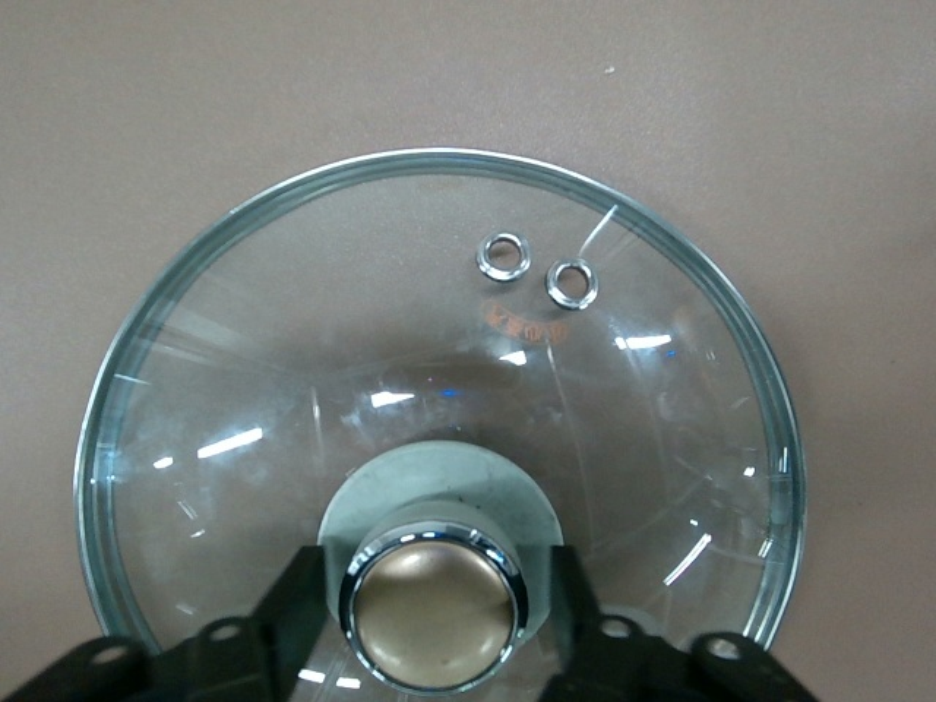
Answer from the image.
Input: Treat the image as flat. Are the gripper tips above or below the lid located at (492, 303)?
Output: Below.
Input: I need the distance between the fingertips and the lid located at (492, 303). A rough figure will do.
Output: 84mm.
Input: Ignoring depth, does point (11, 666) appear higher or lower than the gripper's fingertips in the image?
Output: Lower.
